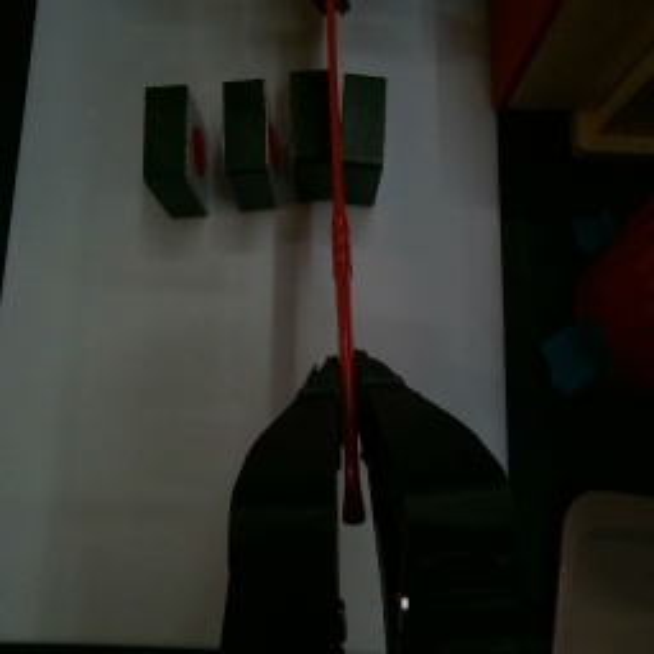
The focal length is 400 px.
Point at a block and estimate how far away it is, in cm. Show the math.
Position in the image: (251, 141)
Edges: (226, 147), (267, 143)
Apparent span = sqrt((267 - 226)**2 + (147 - 143)**2) = 41 px
Real span ~ 1.6 cm
Distance from the camera = focal length * real span / apparent span = 400 * 1.6 / 41 = 15.6 cm
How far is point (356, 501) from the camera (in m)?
0.105
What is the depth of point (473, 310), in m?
0.193
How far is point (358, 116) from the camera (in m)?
0.166
